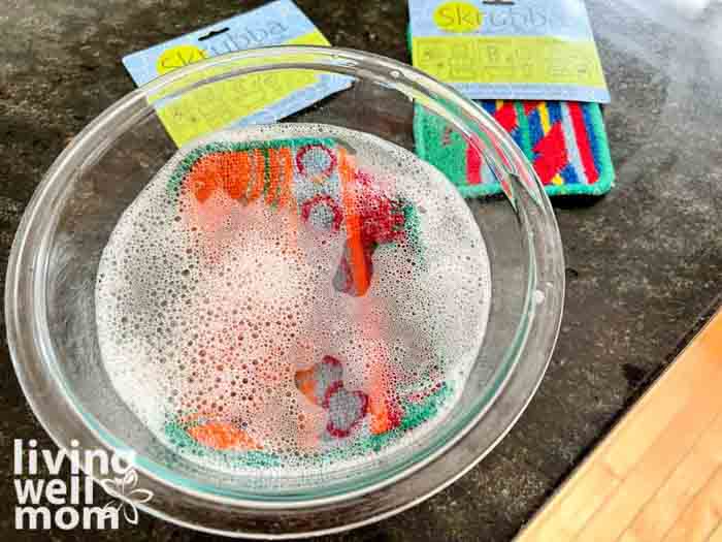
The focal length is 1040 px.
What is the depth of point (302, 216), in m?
0.553
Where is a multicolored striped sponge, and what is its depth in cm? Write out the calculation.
Position in the image: (539, 139)
Edge pixels: (416, 144), (608, 150)
Span in the image = sqrt((608 - 416)^2 + (150 - 144)^2) = 192 px
Physical span ≈ 10.3 cm
Distance = focal length * physical span / span in the image = 1040 * 10.3 / 192 = 55.8 cm
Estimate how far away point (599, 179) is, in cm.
55.6
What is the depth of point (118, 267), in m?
0.524
